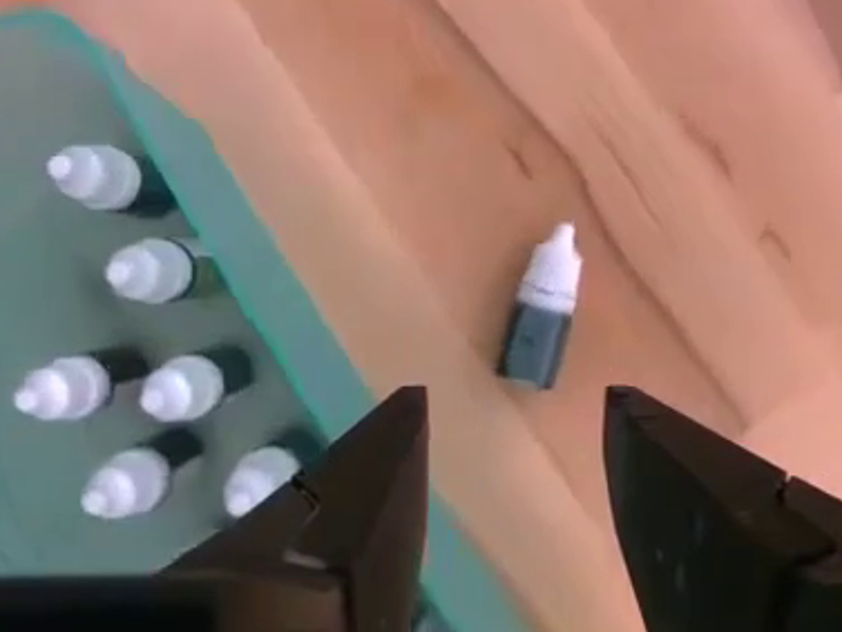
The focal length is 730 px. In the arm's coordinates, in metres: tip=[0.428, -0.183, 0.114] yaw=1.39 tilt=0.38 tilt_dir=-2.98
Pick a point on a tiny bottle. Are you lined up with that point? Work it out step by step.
Tiny bottle: at (65, 391)
Going straight down, the gripper lands at: (543, 365)
Offset right in the image ≈ -0.130 m
Offset up in the image ≈ -0.007 m
Image right, in the arm's axes = (cos(yaw), sin(yaw)) = (cos(1.39), sin(1.39)) = (0.180, 0.984)
Image up, in the arm's axes = (-sin(yaw), cos(yaw)) = (-0.984, 0.180)
Move = offset right × image right + offset up × image up = -0.130 × (0.180, 0.984) + (-0.007) × (-0.984, 0.180) = (-0.017, -0.129) m
Goal = tip + move = (0.428, -0.183) + (-0.017, -0.129) = (0.411, -0.312) m
Length of the move = √((-0.017)² + (-0.129)²) = 0.130 m
Lined up (within 0.02 m)? 0.130 ≥ 0.02, so no
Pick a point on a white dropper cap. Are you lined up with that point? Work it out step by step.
White dropper cap: at (557, 262)
Going straight down, the gripper lands at: (543, 365)
Offset right in the image ≈ 0.004 m
Offset up in the image ≈ 0.029 m
Image right, in the arm's axes = (cos(yaw), sin(yaw)) = (cos(1.39), sin(1.39)) = (0.180, 0.984)
Image up, in the arm's axes = (-sin(yaw), cos(yaw)) = (-0.984, 0.180)
Move = offset right × image right + offset up × image up = 0.004 × (0.180, 0.984) + 0.029 × (-0.984, 0.180) = (-0.028, 0.009) m
Goal = tip + move = (0.428, -0.183) + (-0.028, 0.009) = (0.400, -0.174) m
Length of the move = √((-0.028)² + 0.009²) = 0.029 m
Lined up (within 0.02 m)? 0.029 ≥ 0.02, so no
